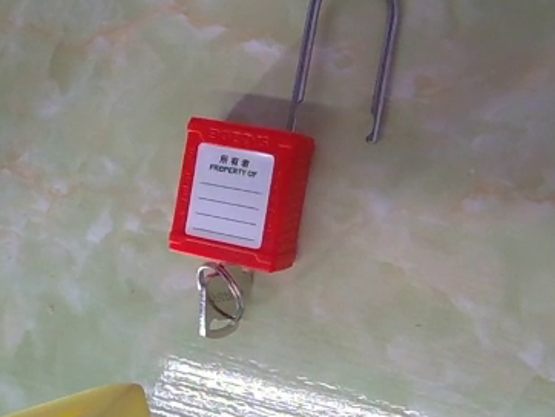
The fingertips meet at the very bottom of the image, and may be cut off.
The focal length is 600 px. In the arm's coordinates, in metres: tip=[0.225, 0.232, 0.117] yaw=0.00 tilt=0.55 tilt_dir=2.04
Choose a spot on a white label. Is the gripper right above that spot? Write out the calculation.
White label: pixel (233, 180)
Where the gripper would land: (454, 299)
Offset right in the picture: about -0.066 m
Offset up in the picture: about 0.040 m
Picture right, in the arm's axes = (cos(yaw), sin(yaw)) = (cos(0.00), sin(0.00)) = (1.000, 0.000)
Picture up, in the arm's axes = (-sin(yaw), cos(yaw)) = (0.000, 1.000)
Move = offset right * picture right + offset up * picture up = -0.066 * (1.000, 0.000) + 0.040 * (0.000, 1.000) = (-0.066, 0.040) m
Target = tip + move = (0.225, 0.232) + (-0.066, 0.040) = (0.159, 0.272) m
Distance to move = sqrt((-0.066)^2 + 0.040^2) = 0.077 m
Lined up (within 0.02 m)? 0.077 >= 0.02, so no
